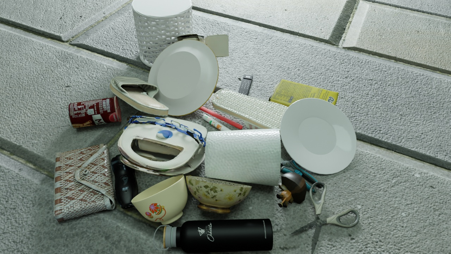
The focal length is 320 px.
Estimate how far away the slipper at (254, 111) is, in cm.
89.5
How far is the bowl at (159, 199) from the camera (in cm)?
67.6
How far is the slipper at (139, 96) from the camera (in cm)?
88.2
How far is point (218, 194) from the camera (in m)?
0.656
